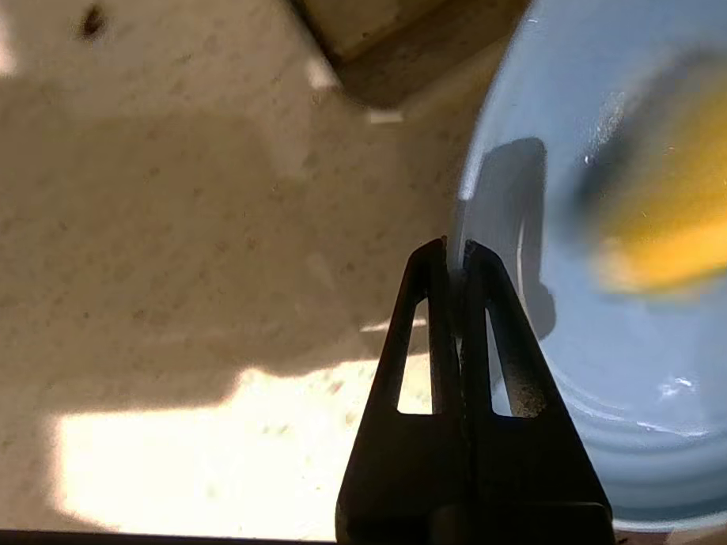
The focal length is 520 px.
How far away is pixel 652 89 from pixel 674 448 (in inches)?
4.86

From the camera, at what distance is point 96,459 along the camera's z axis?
160 mm

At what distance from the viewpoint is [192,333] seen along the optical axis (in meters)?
0.15

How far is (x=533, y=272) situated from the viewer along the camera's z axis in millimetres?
145

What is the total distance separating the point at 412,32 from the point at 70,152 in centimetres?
9.1

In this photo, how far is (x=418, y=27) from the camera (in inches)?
5.28

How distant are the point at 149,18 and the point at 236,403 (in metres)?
0.11

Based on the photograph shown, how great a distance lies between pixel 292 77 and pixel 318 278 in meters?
0.06

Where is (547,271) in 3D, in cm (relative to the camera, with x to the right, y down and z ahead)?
(5.5, 0.0, 14.7)

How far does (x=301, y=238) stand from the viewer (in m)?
0.14

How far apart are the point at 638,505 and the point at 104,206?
0.19 meters

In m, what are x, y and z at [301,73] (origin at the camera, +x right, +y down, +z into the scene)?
(-0.015, -0.050, 0.132)

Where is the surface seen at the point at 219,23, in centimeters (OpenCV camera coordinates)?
(-3.4, -6.0, 12.6)

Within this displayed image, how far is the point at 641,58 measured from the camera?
125mm

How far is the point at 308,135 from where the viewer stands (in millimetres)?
137

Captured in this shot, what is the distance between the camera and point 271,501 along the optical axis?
173 mm

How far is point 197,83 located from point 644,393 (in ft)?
0.55

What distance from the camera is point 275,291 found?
0.489 ft
